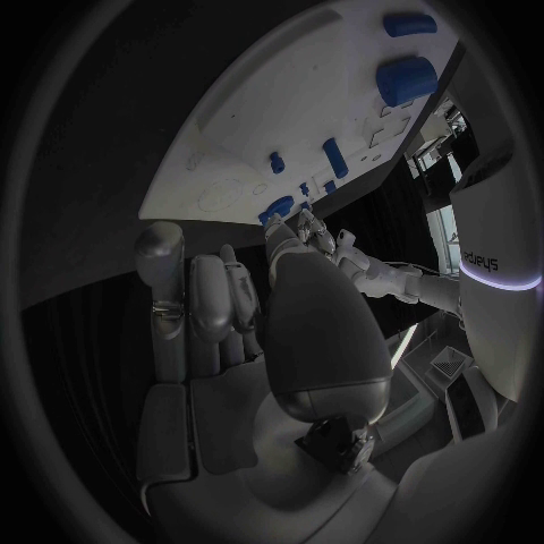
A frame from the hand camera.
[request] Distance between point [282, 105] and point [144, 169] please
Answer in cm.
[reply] 11.8
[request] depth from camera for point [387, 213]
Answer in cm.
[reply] 120.1
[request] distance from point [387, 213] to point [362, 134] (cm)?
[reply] 150.9
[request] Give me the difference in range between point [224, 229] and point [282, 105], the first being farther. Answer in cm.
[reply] 21.7
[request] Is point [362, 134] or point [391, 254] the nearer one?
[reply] point [362, 134]
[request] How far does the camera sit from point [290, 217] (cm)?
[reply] 44.1
